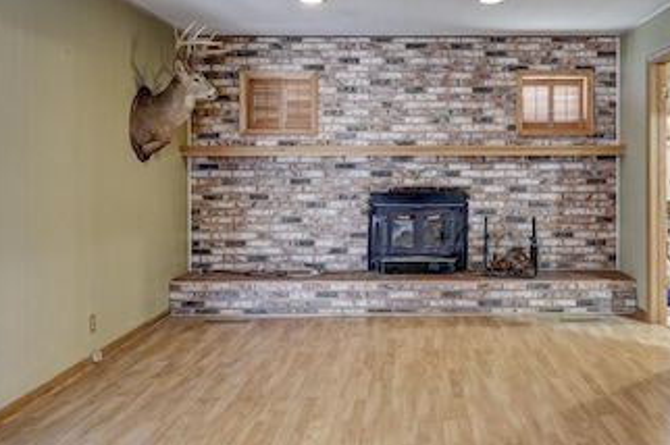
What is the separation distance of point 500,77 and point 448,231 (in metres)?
1.55

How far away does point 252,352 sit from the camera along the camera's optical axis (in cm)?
478

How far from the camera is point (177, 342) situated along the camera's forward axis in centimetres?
514

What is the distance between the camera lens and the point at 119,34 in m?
4.89

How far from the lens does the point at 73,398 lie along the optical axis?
3.98 meters

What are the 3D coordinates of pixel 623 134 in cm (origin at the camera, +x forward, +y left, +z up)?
(575, -269, 82)

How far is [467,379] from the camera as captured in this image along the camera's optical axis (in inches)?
157

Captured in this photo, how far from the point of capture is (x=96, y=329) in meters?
4.65

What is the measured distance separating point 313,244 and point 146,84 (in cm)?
205

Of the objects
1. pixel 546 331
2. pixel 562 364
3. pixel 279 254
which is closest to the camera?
pixel 562 364

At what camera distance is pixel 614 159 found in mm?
5900

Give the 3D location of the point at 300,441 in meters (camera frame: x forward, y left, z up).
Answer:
(3.21, 0.14, -1.02)

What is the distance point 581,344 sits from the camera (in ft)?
15.3

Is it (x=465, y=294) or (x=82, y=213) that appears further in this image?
(x=465, y=294)

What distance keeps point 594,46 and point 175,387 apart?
182 inches

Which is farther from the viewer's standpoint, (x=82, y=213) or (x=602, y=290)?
(x=602, y=290)

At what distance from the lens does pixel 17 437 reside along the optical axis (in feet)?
11.3

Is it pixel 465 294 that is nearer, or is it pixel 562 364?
pixel 562 364

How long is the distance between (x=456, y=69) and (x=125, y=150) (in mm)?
2988

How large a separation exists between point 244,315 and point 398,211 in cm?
163

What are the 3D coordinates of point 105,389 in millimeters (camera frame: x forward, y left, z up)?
(4096, 1305, -958)

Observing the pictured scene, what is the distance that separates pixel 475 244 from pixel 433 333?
133cm

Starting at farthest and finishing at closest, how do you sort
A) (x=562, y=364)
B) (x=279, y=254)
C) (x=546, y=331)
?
(x=279, y=254), (x=546, y=331), (x=562, y=364)
